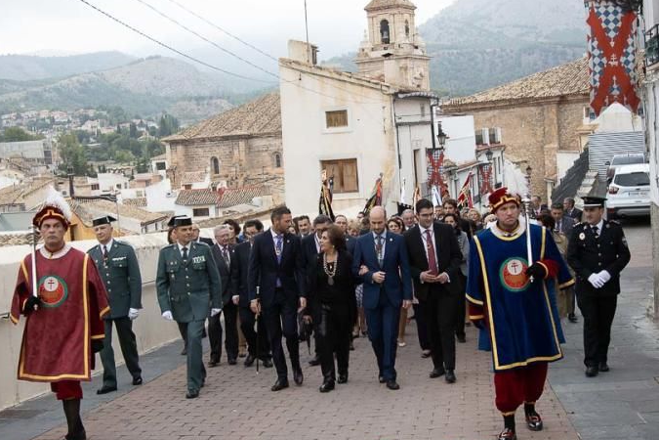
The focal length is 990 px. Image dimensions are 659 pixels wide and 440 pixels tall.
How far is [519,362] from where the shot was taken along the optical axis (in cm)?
753

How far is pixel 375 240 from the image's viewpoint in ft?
33.6

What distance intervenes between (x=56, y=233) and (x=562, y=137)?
61.1 m

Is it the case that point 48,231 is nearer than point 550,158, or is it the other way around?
point 48,231

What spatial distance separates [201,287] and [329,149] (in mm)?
32050

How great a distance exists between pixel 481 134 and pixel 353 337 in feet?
178

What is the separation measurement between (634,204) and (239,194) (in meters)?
40.0

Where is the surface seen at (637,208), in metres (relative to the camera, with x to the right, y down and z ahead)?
(9.03, -0.33, 29.05)

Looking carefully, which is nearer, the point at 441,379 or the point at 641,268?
the point at 441,379

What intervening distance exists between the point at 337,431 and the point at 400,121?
114 ft

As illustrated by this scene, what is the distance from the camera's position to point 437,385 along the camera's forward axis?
396 inches

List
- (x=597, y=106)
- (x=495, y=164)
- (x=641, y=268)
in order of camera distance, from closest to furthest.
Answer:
(x=597, y=106) → (x=641, y=268) → (x=495, y=164)

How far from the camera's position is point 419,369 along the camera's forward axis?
11209 mm

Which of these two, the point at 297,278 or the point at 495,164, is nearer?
the point at 297,278

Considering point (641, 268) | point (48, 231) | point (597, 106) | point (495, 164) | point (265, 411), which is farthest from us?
point (495, 164)

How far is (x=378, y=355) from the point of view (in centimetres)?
1024

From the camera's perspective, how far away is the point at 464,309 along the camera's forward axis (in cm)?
1308

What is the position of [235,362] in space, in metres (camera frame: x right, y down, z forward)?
(-1.17, 1.77, 12.30)

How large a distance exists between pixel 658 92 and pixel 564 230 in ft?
16.3

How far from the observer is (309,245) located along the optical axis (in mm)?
10419

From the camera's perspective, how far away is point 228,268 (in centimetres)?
1243

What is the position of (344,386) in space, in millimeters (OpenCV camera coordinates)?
(152, 1734, 10272)

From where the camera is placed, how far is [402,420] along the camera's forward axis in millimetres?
8370
